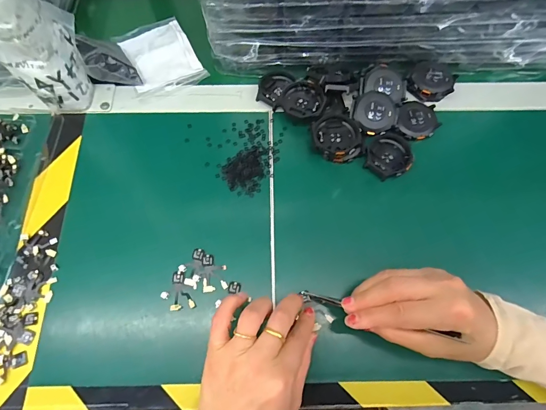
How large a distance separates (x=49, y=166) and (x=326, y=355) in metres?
0.34

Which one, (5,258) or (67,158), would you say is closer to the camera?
(5,258)

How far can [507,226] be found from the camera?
2.044 feet

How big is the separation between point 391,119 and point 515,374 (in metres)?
0.26

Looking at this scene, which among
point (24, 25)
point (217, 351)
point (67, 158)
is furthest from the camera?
point (67, 158)

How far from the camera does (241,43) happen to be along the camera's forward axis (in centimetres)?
38.8

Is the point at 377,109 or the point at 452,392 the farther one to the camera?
the point at 377,109

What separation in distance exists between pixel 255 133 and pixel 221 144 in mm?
40

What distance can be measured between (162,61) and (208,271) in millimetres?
279

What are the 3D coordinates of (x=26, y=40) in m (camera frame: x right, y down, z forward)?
(-0.218, -0.145, 0.296)

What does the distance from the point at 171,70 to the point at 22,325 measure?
315 mm

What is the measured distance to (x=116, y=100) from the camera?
398 millimetres

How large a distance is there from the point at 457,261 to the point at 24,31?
0.80 metres

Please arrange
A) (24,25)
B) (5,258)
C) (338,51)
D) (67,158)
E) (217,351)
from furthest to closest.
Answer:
1. (338,51)
2. (67,158)
3. (5,258)
4. (24,25)
5. (217,351)

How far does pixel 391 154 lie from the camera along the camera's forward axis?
1.229 ft

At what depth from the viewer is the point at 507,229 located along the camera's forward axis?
629 millimetres

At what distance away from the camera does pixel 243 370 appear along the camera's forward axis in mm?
242

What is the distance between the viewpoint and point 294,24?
372 millimetres

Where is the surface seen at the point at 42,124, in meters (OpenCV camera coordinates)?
(-0.263, -0.092, 0.383)

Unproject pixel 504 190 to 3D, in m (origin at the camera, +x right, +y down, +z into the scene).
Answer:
(0.396, -0.024, 0.574)

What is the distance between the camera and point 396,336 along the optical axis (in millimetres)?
259

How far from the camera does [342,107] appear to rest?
387 millimetres

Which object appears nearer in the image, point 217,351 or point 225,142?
point 217,351
